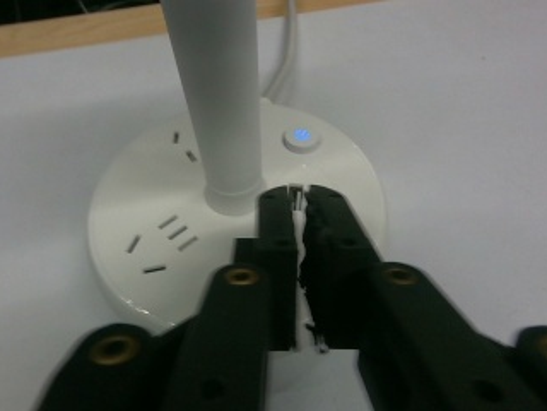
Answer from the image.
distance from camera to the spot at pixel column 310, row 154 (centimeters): 16
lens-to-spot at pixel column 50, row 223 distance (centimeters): 17
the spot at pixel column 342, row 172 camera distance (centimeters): 15
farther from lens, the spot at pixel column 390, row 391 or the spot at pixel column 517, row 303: spot at pixel column 517, row 303
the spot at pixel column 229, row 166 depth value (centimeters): 12
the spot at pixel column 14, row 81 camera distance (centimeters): 24
